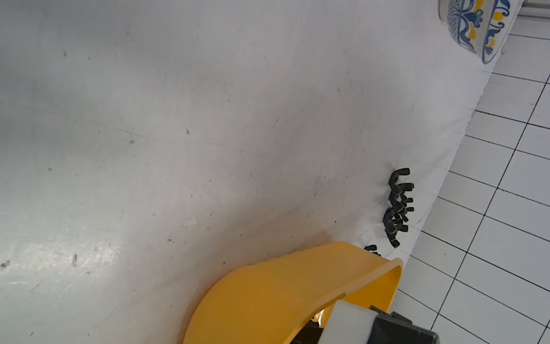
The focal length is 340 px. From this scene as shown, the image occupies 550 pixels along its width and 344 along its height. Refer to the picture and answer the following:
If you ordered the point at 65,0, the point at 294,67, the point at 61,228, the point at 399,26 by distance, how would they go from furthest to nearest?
1. the point at 399,26
2. the point at 294,67
3. the point at 61,228
4. the point at 65,0

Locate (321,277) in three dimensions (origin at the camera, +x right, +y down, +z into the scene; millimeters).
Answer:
(32, 70, 238)

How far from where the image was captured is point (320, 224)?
1.072 ft

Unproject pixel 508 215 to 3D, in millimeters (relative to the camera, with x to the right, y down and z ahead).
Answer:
(454, 83, 694)

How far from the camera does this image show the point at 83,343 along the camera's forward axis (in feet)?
0.495

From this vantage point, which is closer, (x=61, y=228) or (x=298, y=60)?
(x=61, y=228)

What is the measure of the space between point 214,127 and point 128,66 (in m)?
0.055

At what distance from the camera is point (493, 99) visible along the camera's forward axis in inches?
28.85

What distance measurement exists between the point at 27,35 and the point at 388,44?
27.5 cm

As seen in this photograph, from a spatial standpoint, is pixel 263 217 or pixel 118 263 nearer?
pixel 118 263

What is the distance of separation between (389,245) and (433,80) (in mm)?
271

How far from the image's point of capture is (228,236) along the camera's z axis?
0.214 meters

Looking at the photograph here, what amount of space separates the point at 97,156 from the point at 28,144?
0.079 ft

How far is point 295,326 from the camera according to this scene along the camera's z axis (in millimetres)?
180

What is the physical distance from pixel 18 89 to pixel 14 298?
0.073 metres

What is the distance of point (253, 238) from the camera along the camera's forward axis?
239 mm

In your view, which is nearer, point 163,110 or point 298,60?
point 163,110

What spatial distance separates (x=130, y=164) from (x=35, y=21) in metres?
0.058

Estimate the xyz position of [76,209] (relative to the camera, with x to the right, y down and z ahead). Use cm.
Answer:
(-7.8, 1.4, 12.7)

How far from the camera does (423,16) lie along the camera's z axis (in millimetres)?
343

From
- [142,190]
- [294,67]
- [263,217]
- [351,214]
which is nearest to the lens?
[142,190]

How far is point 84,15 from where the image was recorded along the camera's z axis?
0.354 feet

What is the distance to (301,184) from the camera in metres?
0.269
